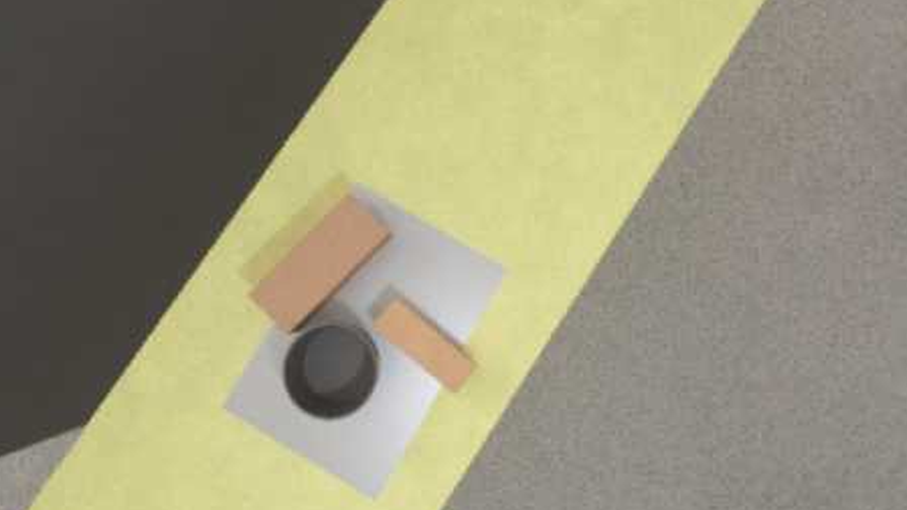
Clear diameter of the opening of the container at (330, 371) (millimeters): 123 mm
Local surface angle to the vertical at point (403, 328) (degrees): 90°
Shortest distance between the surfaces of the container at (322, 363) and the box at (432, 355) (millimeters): 14 mm
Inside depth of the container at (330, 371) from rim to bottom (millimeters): 93 mm
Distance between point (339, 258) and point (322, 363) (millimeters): 176 mm
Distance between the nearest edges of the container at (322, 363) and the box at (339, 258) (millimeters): 13 mm
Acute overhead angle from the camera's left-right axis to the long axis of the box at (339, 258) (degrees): 46°
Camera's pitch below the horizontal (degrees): 87°
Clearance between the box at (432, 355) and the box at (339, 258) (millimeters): 70 mm
